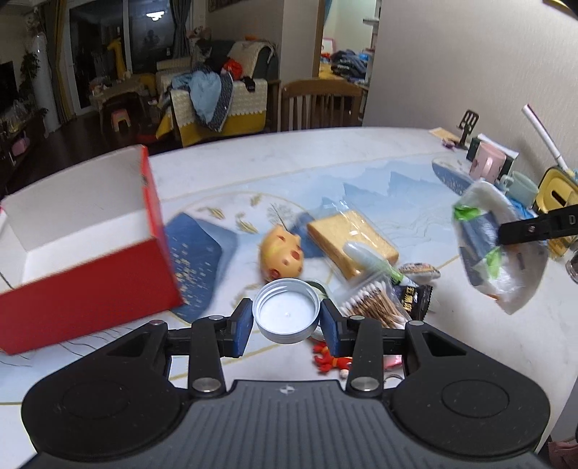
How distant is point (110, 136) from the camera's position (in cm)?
239.0

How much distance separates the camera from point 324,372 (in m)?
0.23

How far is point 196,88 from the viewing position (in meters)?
1.50

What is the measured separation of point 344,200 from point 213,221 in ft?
0.69

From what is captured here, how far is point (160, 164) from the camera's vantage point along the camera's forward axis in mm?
498

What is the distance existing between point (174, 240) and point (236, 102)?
5.536 feet

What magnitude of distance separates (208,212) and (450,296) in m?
0.36

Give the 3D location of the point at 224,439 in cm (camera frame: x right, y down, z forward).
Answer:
(-1.2, 4.0, 4.2)

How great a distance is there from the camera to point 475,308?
0.945ft

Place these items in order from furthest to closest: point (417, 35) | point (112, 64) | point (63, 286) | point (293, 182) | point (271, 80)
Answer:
point (112, 64) > point (271, 80) > point (417, 35) > point (293, 182) > point (63, 286)

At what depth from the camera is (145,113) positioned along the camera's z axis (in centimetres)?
262.2

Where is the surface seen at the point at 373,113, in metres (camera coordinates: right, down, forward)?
(0.425, -0.621, 1.163)

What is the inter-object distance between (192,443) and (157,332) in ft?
0.17

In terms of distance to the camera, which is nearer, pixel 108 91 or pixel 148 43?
pixel 108 91

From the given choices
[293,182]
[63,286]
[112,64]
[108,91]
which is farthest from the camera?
[112,64]

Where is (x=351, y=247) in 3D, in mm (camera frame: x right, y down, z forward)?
(72, 8, 291)

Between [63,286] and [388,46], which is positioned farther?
[388,46]

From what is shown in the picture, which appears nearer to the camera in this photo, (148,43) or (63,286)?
(63,286)

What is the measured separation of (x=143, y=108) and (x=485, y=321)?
3449mm

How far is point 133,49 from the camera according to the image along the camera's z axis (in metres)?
3.07

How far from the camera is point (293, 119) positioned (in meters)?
1.14

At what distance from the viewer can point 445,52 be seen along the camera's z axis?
688mm

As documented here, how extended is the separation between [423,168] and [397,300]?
1.420ft
